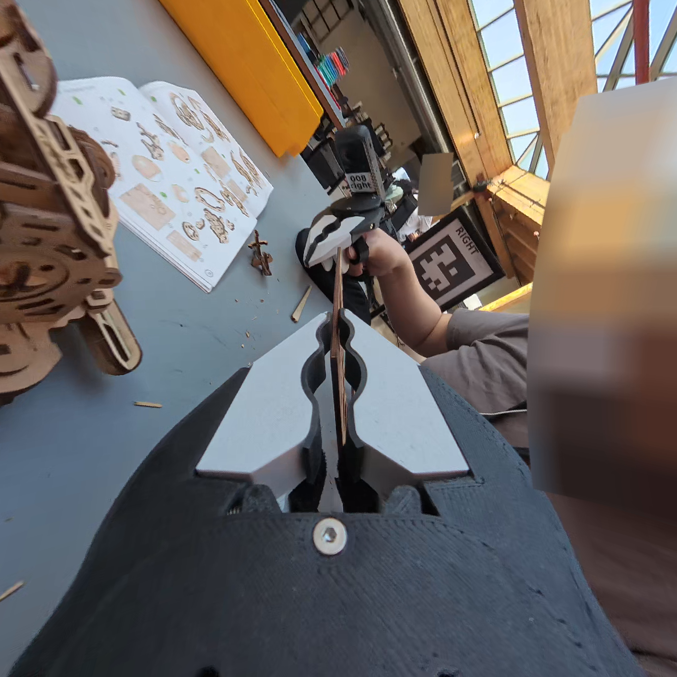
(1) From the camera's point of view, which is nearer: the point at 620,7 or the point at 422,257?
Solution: point at 422,257
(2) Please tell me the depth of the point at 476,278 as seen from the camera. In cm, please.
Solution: 88.3
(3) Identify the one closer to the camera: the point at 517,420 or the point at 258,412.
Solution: point at 258,412
